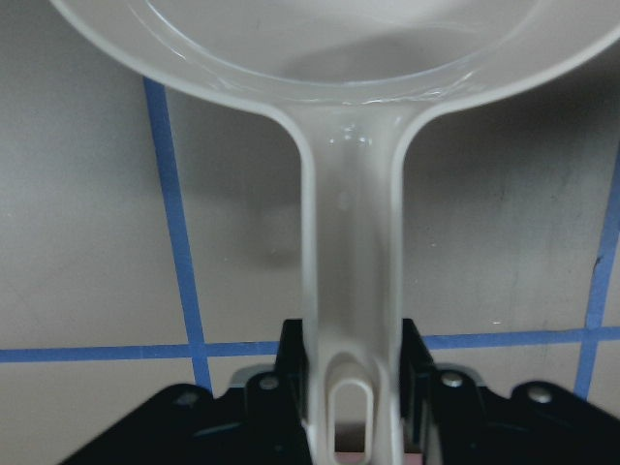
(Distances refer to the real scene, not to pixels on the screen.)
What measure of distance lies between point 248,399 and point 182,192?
0.159 m

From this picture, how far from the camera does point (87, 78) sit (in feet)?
0.717

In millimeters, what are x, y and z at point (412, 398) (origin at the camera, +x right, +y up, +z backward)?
(26, -47, -127)

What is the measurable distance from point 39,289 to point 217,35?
18.1cm

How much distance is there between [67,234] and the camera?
0.813 feet

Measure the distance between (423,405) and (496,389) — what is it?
7.86 inches

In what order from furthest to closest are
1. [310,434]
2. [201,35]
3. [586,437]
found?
1. [201,35]
2. [310,434]
3. [586,437]

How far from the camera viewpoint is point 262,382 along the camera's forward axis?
109 millimetres

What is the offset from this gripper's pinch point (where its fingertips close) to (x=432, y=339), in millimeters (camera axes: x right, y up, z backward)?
(57, -26, -113)

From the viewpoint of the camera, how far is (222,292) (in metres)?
0.260

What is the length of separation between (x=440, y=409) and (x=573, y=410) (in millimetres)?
29

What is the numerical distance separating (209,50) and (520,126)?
0.502 feet

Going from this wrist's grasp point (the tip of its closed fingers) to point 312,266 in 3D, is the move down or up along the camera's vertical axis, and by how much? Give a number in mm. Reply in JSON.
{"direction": "up", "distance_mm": 27}

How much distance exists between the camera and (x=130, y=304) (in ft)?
0.864

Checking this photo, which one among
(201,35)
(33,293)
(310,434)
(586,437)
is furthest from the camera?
(33,293)

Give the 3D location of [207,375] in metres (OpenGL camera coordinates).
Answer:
(-0.068, -0.089, -0.281)

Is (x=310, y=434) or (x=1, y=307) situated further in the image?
(x=1, y=307)

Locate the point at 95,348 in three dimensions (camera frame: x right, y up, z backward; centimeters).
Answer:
(-13.5, -7.1, -27.4)

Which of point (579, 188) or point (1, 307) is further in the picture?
point (1, 307)

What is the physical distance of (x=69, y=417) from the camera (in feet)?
0.963

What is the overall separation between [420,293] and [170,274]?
14.3cm

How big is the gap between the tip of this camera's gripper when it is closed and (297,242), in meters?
0.098

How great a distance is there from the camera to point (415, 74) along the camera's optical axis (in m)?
0.188

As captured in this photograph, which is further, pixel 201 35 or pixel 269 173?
pixel 269 173

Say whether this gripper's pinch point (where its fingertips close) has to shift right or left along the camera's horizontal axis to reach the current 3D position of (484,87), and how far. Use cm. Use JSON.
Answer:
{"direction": "right", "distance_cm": 4.7}

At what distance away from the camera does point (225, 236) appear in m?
0.248

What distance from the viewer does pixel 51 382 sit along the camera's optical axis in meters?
0.284
